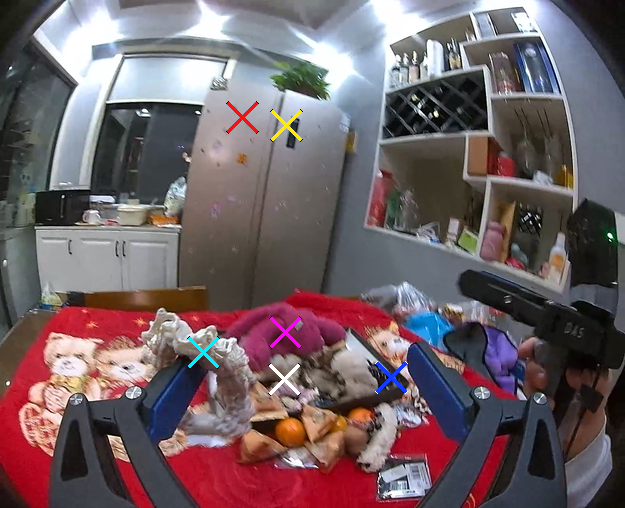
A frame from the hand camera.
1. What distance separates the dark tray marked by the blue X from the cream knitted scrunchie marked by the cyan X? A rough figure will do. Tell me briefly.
About 37 centimetres, straight-line.
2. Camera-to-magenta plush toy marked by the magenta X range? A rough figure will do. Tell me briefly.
Around 34 centimetres.
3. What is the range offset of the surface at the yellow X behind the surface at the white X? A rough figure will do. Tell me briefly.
Roughly 85 centimetres farther from the camera.
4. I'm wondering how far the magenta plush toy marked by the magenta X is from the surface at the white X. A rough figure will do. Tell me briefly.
Somewhere around 7 centimetres.
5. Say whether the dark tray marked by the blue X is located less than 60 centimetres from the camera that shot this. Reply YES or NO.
YES.
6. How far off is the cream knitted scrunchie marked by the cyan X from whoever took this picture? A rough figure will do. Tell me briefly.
Depth: 9 centimetres.
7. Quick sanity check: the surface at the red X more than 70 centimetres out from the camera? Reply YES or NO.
YES.
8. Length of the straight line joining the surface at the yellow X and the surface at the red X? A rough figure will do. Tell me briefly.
Around 26 centimetres.
